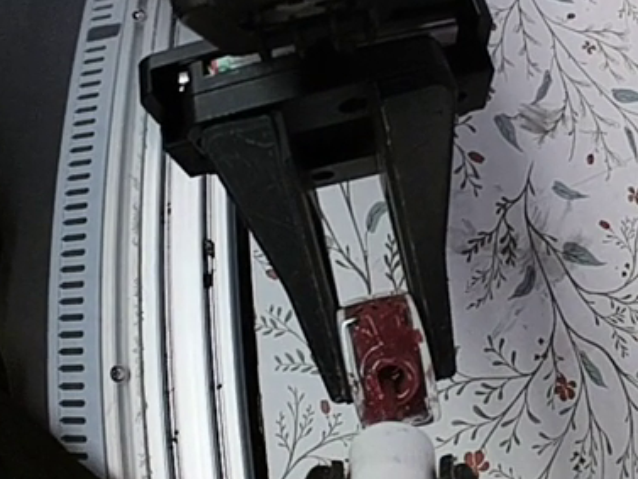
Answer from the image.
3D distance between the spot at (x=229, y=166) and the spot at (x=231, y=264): 8.8 inches
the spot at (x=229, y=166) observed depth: 5.6 inches
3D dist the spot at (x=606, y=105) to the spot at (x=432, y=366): 13.3 inches
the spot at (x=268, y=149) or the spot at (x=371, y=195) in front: the spot at (x=268, y=149)
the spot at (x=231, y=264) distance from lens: 14.2 inches
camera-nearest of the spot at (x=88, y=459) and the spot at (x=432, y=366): the spot at (x=432, y=366)
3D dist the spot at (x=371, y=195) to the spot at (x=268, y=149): 9.3 inches
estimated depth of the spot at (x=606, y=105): 15.1 inches
